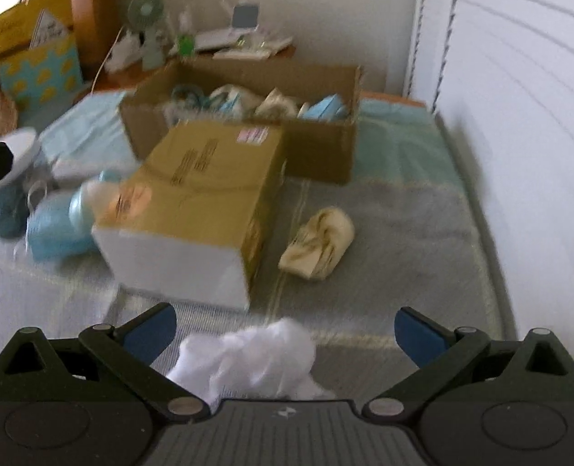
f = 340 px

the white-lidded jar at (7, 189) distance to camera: 231 mm
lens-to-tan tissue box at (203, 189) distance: 198 mm
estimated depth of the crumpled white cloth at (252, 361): 150 mm
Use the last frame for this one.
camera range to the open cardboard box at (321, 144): 267 mm
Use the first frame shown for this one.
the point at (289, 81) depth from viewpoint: 363 mm
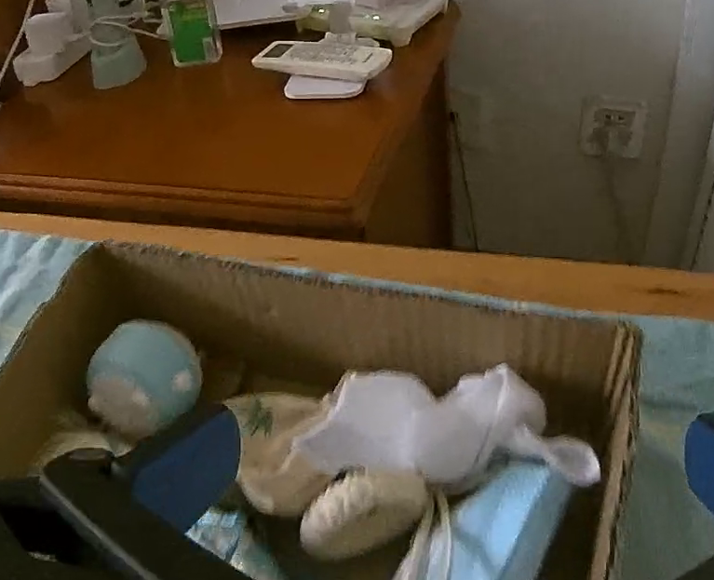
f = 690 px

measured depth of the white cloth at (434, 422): 230 mm
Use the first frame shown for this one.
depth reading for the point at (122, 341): 90 mm
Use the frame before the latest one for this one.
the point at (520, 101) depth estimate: 212 mm
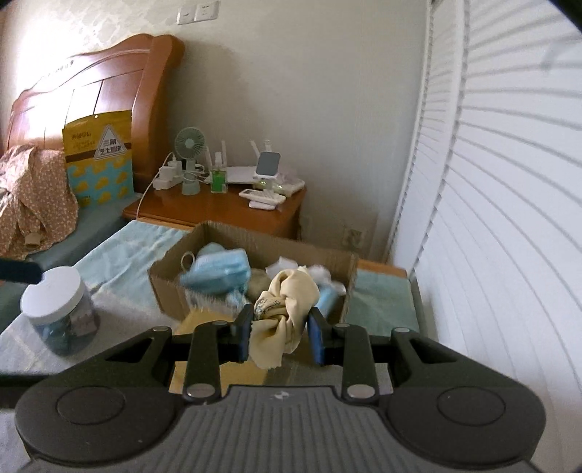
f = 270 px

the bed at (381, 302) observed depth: 367 mm
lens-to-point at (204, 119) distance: 917 mm
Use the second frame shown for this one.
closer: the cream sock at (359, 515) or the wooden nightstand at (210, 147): the cream sock
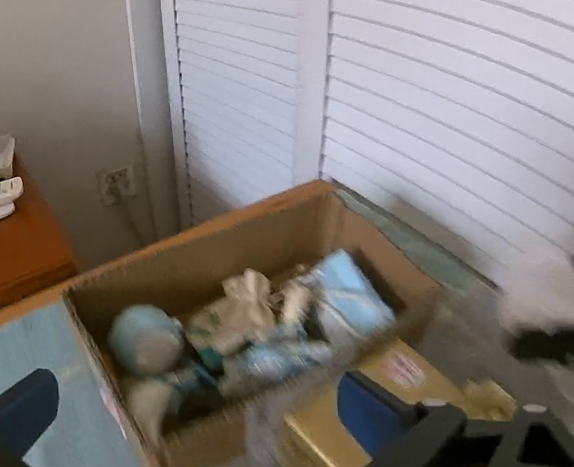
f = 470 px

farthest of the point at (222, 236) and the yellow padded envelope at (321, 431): the point at (222, 236)
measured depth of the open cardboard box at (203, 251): 341 mm
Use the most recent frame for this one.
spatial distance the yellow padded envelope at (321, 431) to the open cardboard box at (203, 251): 164 mm
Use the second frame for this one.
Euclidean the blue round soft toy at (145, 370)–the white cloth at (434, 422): 114 mm
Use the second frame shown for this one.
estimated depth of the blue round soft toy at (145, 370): 263 mm
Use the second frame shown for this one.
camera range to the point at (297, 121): 596 mm
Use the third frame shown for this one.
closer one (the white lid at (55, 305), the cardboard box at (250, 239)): the white lid
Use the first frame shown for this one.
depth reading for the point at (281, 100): 327 mm
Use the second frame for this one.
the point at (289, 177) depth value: 537 mm
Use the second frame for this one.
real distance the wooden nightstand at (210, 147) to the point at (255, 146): 41 mm
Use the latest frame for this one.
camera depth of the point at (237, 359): 293 mm
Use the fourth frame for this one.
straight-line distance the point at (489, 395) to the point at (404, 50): 315 mm
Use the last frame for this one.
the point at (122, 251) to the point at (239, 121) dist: 495 mm
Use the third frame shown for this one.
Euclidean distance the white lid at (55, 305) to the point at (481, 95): 569 mm
